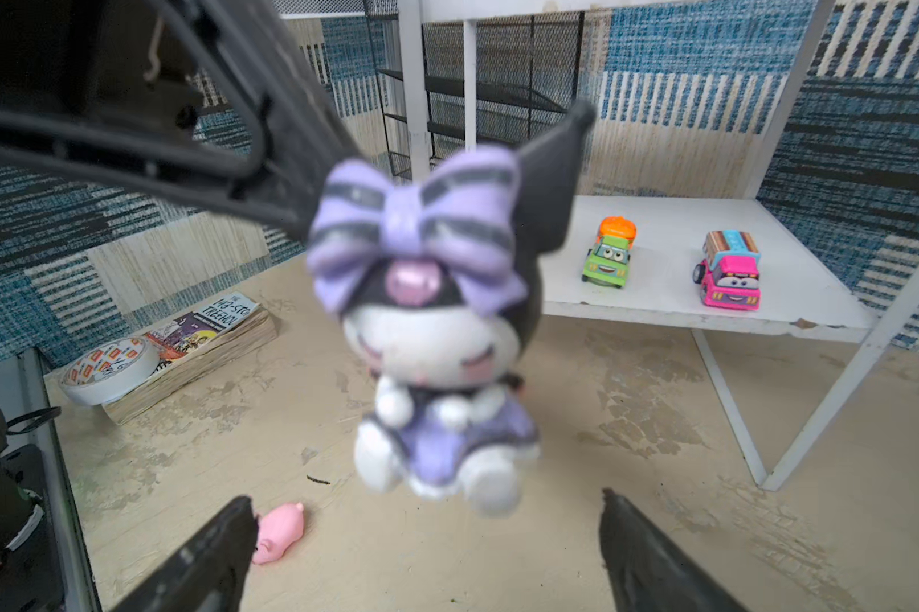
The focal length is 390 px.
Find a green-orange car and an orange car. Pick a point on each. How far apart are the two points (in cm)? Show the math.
Green-orange car: pixel (607, 259), depth ≈ 27.3 cm
Orange car: pixel (615, 226), depth ≈ 28.2 cm
Gap across the image ≈ 2.6 cm
Depth gap = 28.2 - 27.3 = 0.9 cm
Distance = sqrt(gap across the image^2 + depth gap^2) = sqrt(2.6^2 + 0.9^2) = 2.8 cm
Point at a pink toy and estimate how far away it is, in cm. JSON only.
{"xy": [284, 523], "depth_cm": 31.2}
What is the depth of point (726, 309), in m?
0.254
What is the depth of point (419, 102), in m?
0.222
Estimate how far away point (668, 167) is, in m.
0.559
